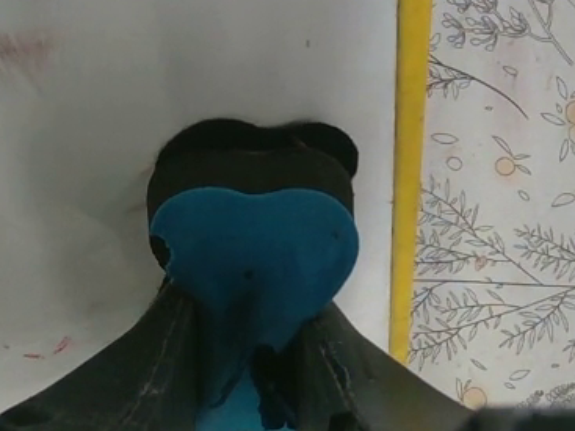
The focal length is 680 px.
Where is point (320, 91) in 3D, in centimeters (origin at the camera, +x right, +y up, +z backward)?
(0.6, 2.2, -11.9)

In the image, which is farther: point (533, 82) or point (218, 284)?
point (533, 82)

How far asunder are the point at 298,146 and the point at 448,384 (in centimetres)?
18.6

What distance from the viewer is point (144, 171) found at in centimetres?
12.8

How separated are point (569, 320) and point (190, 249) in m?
0.223

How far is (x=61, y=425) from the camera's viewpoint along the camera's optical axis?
7.0cm

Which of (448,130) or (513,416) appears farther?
(448,130)

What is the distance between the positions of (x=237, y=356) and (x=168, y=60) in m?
0.053

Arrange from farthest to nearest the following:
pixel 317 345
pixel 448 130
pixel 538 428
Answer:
1. pixel 448 130
2. pixel 317 345
3. pixel 538 428

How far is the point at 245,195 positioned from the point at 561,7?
246 mm

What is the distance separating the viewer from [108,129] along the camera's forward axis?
122mm

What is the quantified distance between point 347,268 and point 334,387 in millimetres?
30

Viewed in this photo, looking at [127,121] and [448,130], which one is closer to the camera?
[127,121]

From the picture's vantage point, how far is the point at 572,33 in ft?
0.987

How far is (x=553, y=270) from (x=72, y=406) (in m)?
0.252

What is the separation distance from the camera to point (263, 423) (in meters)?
0.127

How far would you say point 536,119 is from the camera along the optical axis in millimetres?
294

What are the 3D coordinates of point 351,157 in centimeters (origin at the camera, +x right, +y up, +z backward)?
(1.2, 1.1, -12.9)

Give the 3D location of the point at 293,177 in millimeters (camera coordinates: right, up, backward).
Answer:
(1, 6, -114)

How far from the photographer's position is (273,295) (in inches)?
4.57

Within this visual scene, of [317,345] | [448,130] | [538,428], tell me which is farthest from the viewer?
[448,130]

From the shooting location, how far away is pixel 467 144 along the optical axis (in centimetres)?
28.8

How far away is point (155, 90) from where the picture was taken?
0.118 meters
